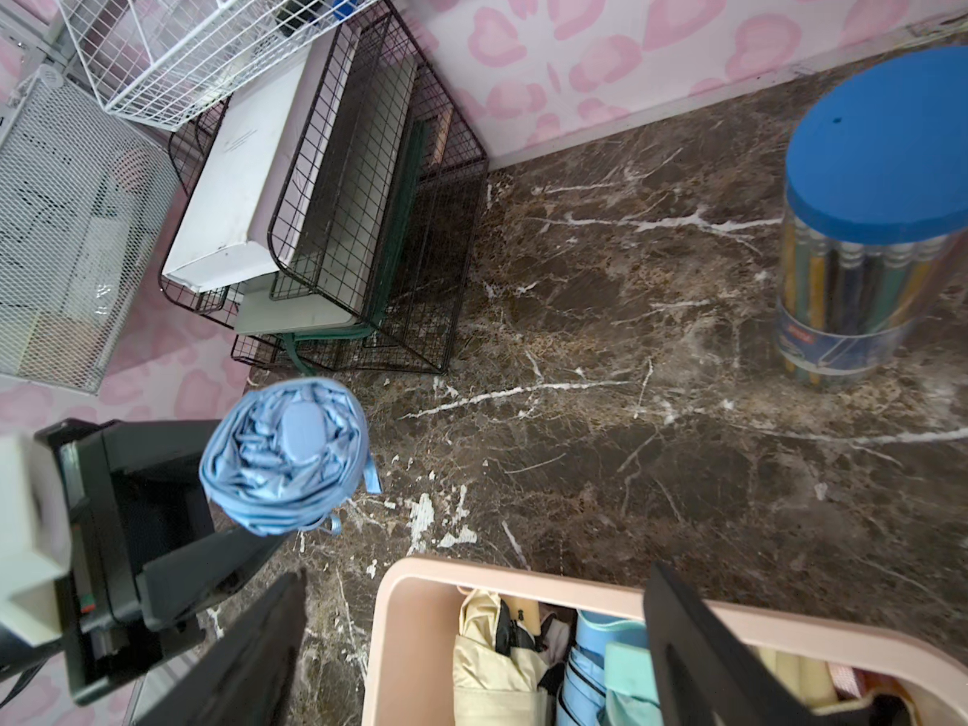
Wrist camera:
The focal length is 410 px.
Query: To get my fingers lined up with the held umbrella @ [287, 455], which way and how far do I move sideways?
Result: Best guess: 65 mm left.
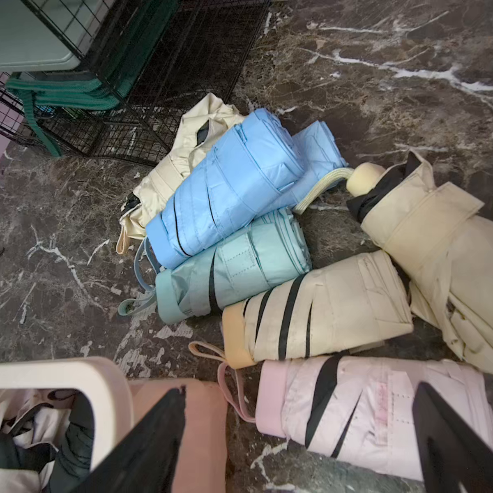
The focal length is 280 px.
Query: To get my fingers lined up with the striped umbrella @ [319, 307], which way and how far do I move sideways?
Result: Best guess: 21 mm right.
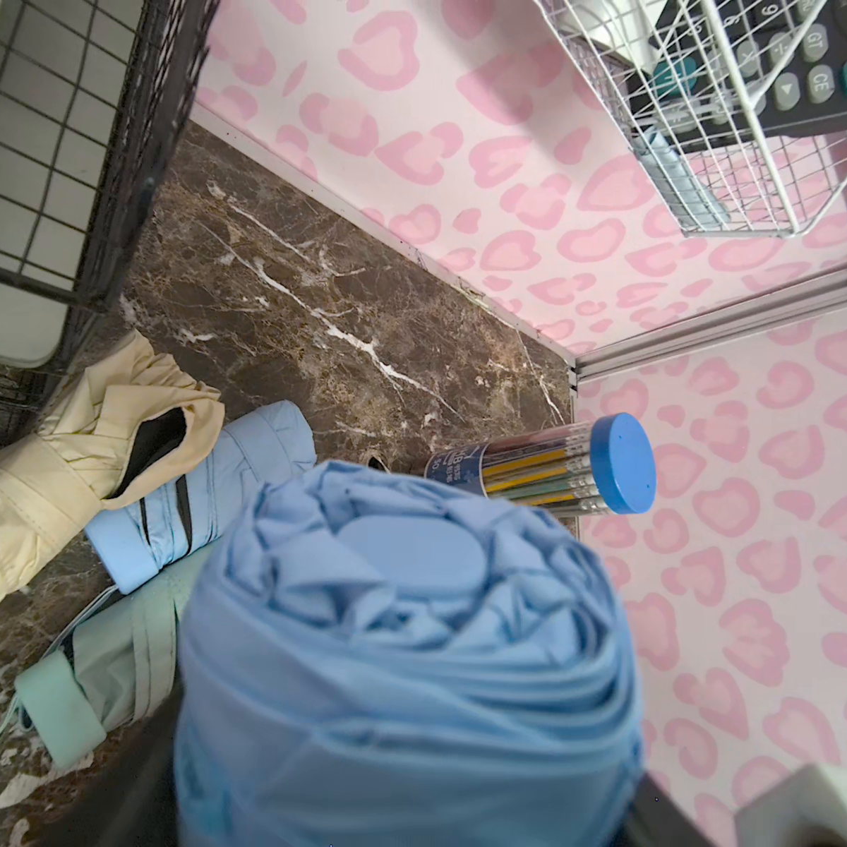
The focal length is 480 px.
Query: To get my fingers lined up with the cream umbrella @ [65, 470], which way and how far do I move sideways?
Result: Best guess: 160 mm left.
